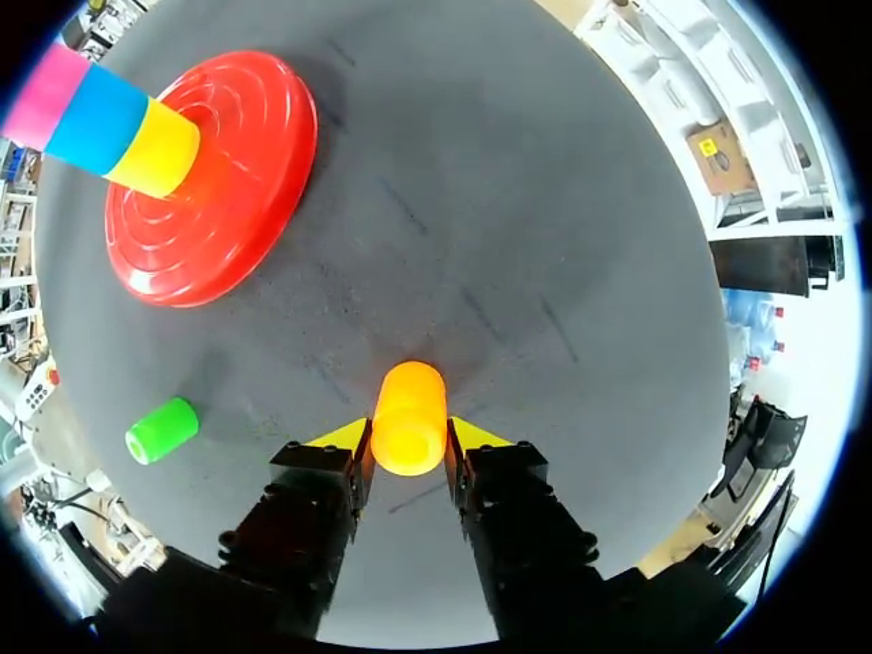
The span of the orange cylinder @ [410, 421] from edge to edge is 0.025 meters.
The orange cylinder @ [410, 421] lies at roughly 0.091 meters from the camera.
